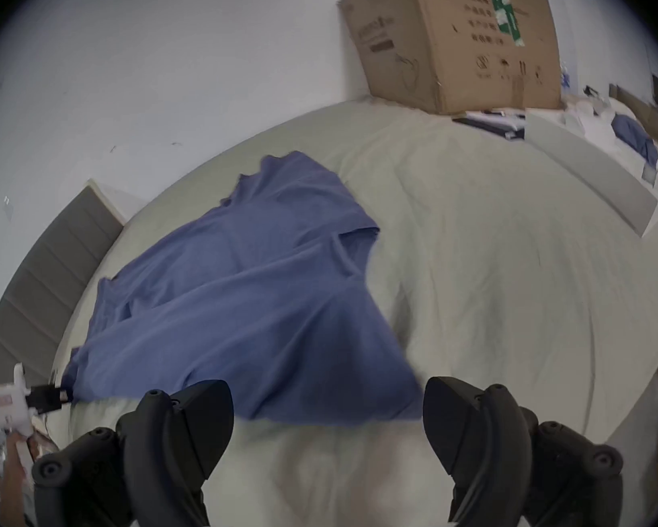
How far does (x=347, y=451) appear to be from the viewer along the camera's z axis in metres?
0.10

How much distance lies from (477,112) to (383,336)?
56.8cm

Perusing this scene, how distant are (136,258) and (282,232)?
1.389ft

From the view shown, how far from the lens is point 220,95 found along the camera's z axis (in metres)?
0.77

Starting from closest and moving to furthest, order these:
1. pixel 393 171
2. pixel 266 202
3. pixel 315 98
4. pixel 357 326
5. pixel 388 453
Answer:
pixel 388 453
pixel 357 326
pixel 393 171
pixel 266 202
pixel 315 98

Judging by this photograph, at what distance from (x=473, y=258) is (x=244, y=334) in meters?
0.21

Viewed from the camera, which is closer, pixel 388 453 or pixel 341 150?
pixel 388 453

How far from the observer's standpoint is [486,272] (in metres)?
0.16

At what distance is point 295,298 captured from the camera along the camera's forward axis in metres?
0.20

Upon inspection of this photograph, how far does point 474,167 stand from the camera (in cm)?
25.6

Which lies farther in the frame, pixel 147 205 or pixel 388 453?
pixel 147 205

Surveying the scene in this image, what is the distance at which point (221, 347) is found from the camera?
0.19 meters

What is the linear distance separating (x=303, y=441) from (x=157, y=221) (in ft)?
2.42

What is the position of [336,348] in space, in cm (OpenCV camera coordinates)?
(0.6, 6.5, 16.7)

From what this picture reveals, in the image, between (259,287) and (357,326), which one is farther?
(259,287)

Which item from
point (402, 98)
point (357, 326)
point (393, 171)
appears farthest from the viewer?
point (402, 98)

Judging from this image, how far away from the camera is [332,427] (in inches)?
4.68

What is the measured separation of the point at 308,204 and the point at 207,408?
0.25 metres

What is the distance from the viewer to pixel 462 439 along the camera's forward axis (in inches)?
2.42

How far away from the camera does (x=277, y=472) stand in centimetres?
10.4

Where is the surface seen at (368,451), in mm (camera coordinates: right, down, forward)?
(24, 109, 102)

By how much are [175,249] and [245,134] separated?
81.6cm

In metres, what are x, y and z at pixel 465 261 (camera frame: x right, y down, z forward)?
(0.114, -0.003, 0.170)
